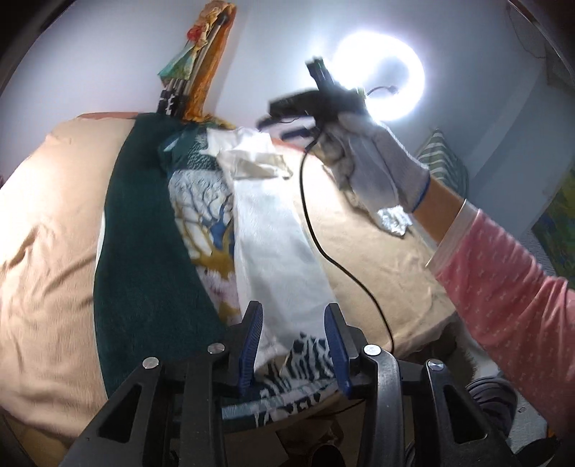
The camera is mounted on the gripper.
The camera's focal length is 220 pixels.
depth to the point at column 252, row 395	0.15 m
the point at column 262, row 59 to the point at column 115, row 215 dist	0.53 m
line length the point at column 293, row 309 to the point at column 260, row 140	0.44 m
farther item, the point at column 293, row 309 vs the point at column 262, row 59	the point at column 262, row 59
the point at column 431, row 218 depth (from camera)	0.21 m
camera depth of the point at column 115, row 215	0.19 m
